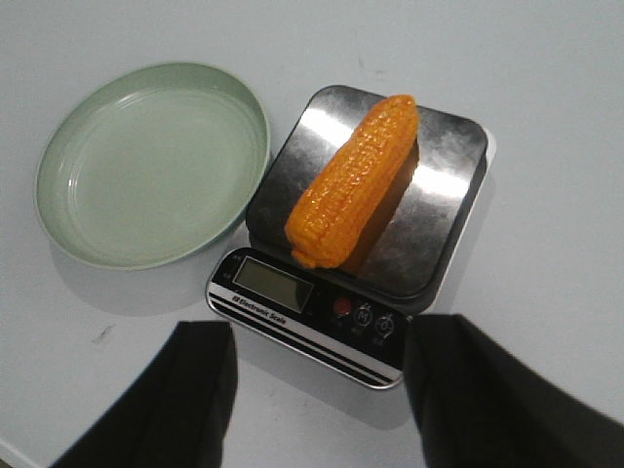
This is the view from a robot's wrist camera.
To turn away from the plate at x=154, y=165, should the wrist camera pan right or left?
Right
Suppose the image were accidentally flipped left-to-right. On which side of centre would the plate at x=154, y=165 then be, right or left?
Right
